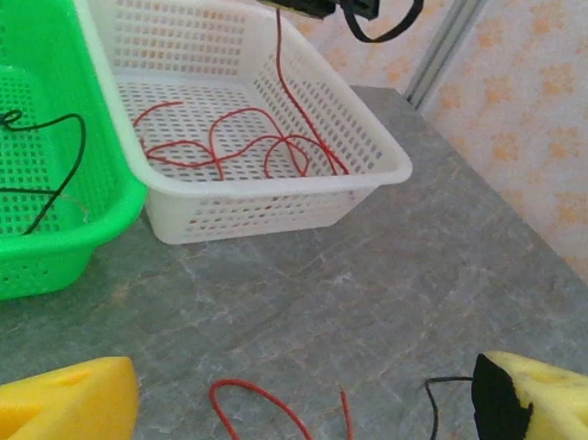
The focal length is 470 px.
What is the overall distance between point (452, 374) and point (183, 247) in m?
0.27

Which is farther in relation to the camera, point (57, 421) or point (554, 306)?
point (554, 306)

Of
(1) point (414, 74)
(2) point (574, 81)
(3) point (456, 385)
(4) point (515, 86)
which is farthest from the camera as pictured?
(1) point (414, 74)

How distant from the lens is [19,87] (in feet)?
1.60

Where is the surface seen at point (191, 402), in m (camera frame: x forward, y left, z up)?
(0.325, 0.071, -0.125)

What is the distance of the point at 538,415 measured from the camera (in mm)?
69

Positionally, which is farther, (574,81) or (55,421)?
(574,81)

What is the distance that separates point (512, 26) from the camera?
712mm

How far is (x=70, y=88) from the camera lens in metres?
0.43

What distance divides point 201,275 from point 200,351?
7.2cm

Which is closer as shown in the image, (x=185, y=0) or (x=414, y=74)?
(x=185, y=0)

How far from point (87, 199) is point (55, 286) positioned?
7.7cm

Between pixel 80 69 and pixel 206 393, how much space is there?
300 mm

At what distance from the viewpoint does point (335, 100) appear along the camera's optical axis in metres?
0.52

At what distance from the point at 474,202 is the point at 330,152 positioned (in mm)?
255

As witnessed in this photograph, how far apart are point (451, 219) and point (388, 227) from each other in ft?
0.37

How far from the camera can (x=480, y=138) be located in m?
0.78

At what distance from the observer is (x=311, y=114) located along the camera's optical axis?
1.808 feet

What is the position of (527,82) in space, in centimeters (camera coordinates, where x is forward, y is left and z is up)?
(70.3, -35.8, 21.0)

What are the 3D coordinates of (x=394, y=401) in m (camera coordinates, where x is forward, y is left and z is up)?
(0.381, -0.081, -0.146)

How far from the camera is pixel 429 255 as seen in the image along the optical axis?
533 millimetres

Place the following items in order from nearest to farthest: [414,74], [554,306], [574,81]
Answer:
[554,306], [574,81], [414,74]

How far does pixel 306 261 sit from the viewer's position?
0.46 m
